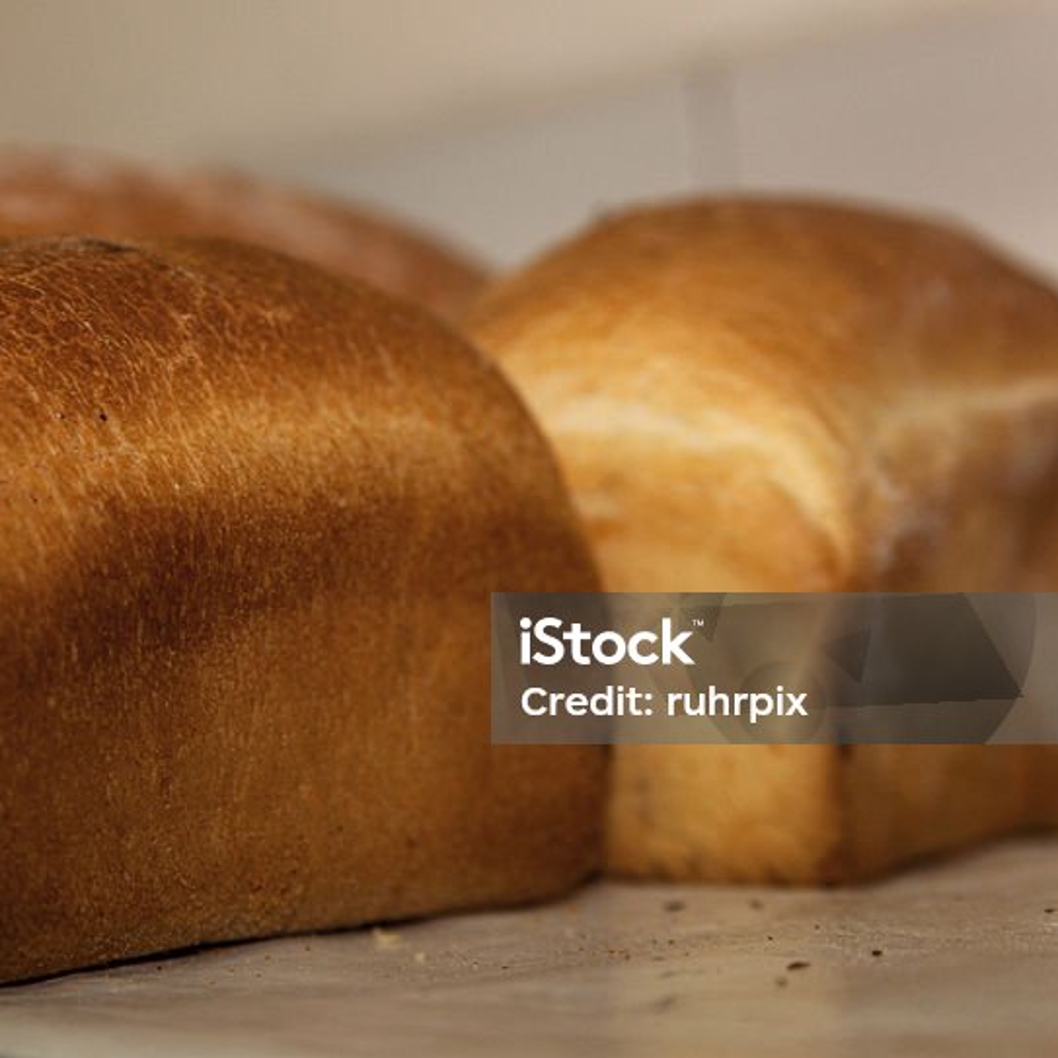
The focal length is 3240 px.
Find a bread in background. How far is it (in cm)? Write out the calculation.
Pixel: (840, 491)
Endpoints: (673, 203), (1031, 819)
Span in the image = √((1031 − 673)² + (819 − 203)²) = 712 px
Actual span ≈ 13.6 cm
Depth = focal length × actual span / span in the image = 3240 × 13.6 / 712 = 61.9 cm
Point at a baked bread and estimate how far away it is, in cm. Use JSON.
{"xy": [10, 632], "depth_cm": 48.4}
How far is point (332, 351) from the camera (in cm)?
55.2
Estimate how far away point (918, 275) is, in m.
0.644
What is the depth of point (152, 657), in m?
0.508
